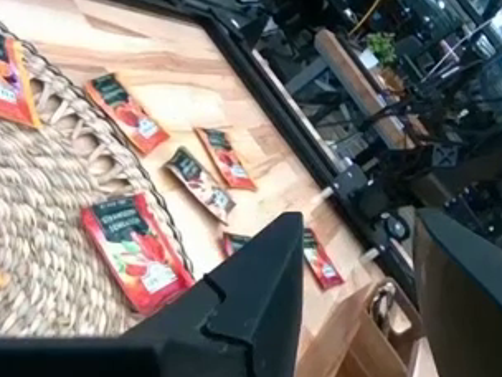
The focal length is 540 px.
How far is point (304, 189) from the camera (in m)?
0.713
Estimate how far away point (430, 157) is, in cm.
73.4
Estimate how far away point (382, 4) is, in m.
3.566
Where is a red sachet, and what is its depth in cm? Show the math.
Pixel: (228, 162)
Edges: (208, 129), (243, 188)
Span in the image = √((243 − 208)² + (188 − 129)²) = 69 px
Actual span ≈ 7.3 cm
Distance = focal length × actual span ÷ span in the image = 540 × 7.3 ÷ 69 = 57.1 cm
